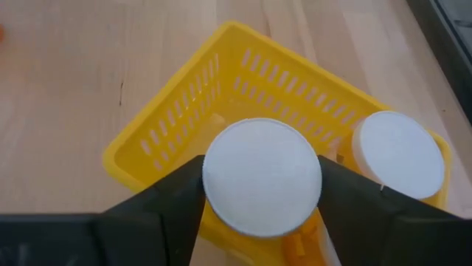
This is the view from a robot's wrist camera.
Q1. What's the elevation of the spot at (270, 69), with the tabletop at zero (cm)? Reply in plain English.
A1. Its height is 4.1 cm.

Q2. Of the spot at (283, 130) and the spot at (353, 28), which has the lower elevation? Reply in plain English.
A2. It's the spot at (353, 28).

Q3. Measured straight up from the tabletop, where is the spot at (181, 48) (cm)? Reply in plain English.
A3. Its height is 0.0 cm.

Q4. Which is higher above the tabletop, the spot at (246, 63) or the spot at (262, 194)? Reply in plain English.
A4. The spot at (262, 194) is higher.

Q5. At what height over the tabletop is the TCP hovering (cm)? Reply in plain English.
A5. The tips are 5.3 cm up.

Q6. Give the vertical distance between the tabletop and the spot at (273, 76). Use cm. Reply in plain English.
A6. It's 3.7 cm up.

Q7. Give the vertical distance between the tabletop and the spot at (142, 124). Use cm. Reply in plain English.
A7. Its height is 5.2 cm.

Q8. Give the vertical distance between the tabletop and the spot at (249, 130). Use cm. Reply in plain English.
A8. It's 7.3 cm up.

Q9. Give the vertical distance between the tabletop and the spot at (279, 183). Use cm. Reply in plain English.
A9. It's 7.4 cm up.

